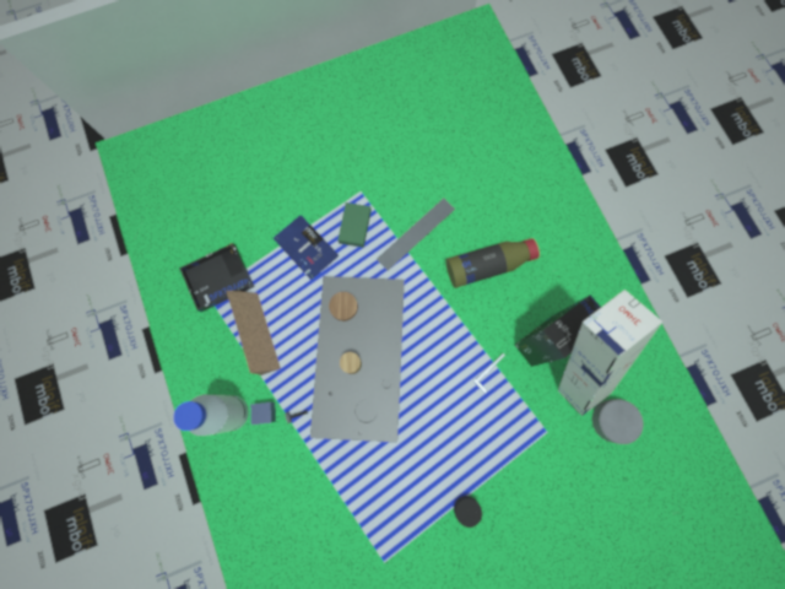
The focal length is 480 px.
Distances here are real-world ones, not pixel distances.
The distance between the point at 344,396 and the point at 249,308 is 6.9 inches.
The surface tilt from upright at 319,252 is 90 deg.
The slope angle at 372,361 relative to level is 0 deg.
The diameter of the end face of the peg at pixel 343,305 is 1.5 inches.
